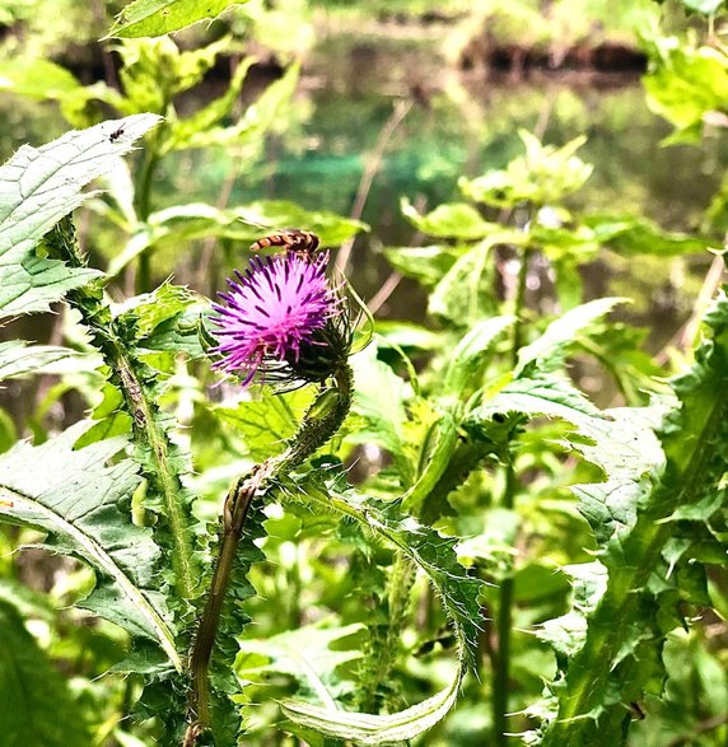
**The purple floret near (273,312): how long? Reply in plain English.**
1.0 in or so.

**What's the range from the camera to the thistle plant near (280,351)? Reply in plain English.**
Close to 8.4 in.

